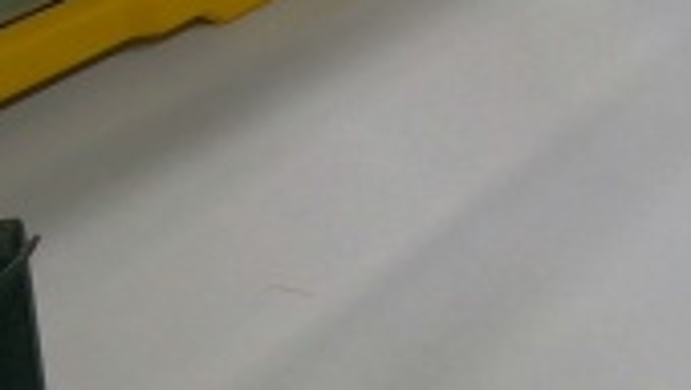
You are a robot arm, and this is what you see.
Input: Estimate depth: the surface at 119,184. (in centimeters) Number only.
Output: 24.7
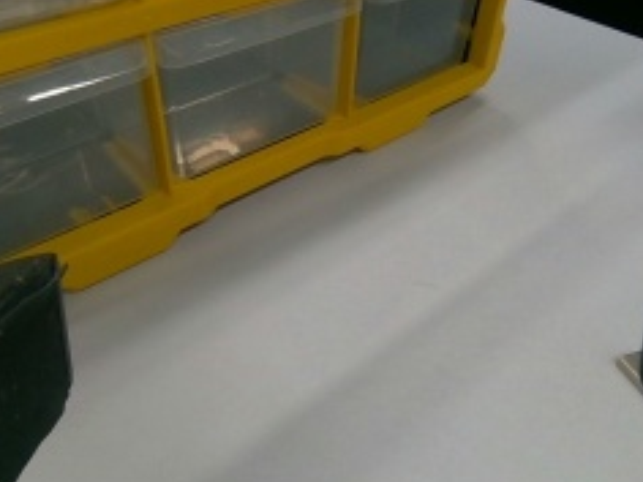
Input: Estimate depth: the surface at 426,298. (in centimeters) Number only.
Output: 28.0
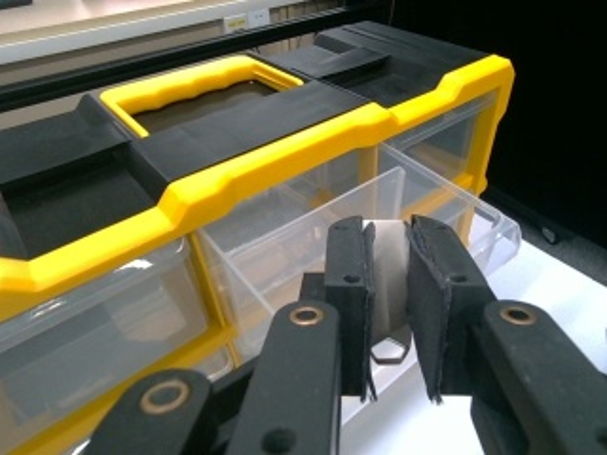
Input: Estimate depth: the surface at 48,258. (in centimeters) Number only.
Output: 16.9
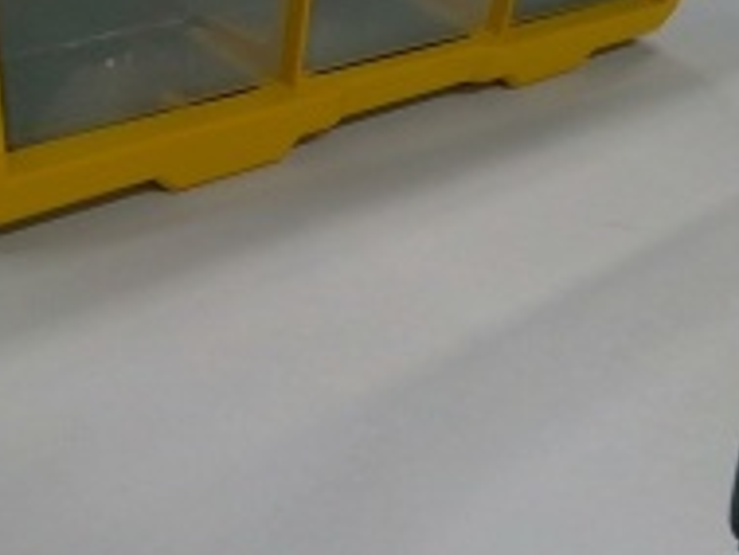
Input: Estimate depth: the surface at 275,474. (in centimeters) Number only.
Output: 20.6
